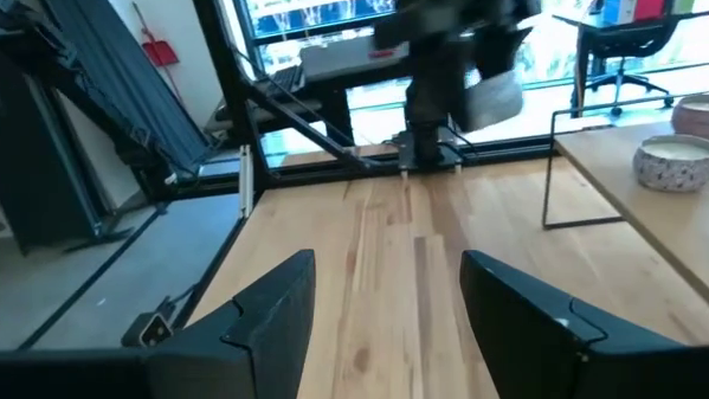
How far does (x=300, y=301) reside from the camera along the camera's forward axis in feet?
0.280

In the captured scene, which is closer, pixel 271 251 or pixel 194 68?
pixel 271 251

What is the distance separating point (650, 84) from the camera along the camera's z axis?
3.120m

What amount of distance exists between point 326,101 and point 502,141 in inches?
22.36

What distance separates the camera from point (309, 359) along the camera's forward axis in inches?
17.49

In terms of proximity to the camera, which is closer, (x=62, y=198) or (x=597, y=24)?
(x=597, y=24)

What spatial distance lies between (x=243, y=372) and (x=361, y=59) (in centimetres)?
123.6

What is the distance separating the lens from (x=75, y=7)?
2553 mm

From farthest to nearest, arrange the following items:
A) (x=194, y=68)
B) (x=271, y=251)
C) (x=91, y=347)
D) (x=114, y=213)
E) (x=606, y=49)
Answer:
(x=194, y=68), (x=114, y=213), (x=606, y=49), (x=91, y=347), (x=271, y=251)

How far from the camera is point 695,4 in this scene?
1.924 meters

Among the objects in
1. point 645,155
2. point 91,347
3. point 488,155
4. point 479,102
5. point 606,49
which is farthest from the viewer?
point 606,49

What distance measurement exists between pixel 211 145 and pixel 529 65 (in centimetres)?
312.5

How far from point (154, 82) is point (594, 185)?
3481 millimetres

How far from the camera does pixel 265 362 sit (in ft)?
0.212

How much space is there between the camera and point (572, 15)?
246.7cm

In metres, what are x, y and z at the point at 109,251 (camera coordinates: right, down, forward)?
(-1.669, 0.355, 2.614)

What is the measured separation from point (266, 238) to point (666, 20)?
244.9cm

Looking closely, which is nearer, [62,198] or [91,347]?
[91,347]

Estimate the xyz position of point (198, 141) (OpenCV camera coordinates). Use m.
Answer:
(-1.454, -0.540, 3.584)

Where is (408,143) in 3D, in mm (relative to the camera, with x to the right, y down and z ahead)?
(123, -125, 865)

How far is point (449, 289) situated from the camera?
19.76 inches

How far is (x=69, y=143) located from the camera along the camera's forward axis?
2.588 meters
